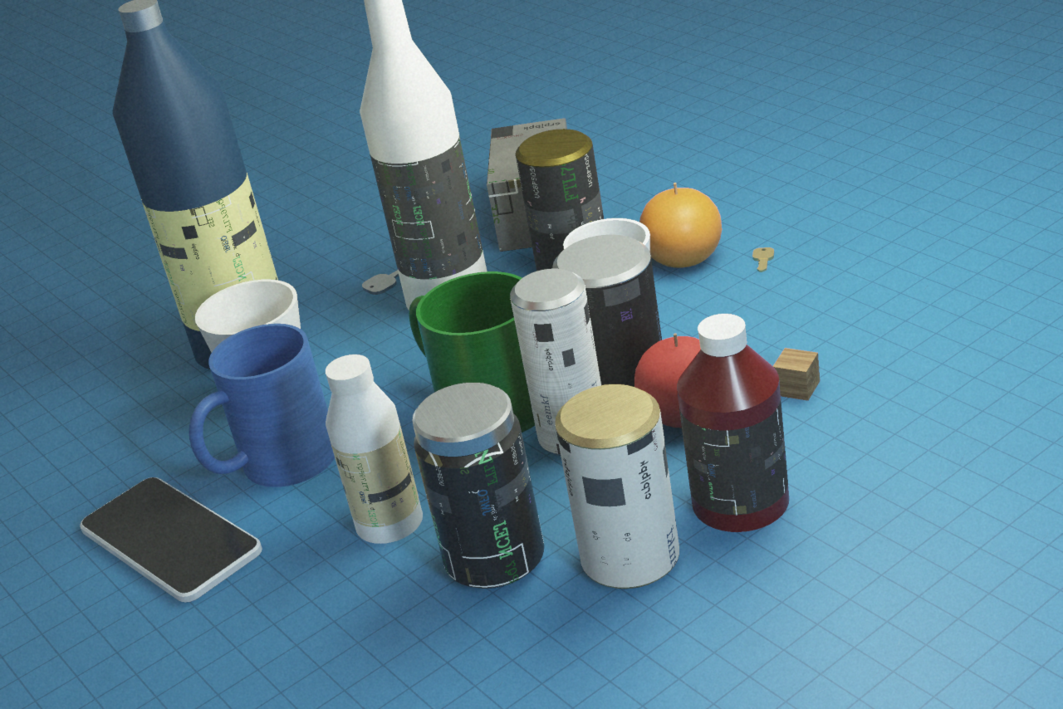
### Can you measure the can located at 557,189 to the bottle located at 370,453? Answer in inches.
Around 13.6 inches

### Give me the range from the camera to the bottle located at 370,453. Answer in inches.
Around 40.3 inches

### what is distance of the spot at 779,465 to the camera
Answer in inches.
Around 39.4 inches

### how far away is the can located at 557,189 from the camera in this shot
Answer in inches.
Around 49.9 inches

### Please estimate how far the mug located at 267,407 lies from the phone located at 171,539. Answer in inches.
Around 4.6 inches

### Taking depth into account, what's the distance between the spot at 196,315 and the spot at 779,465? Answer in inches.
Around 19.2 inches

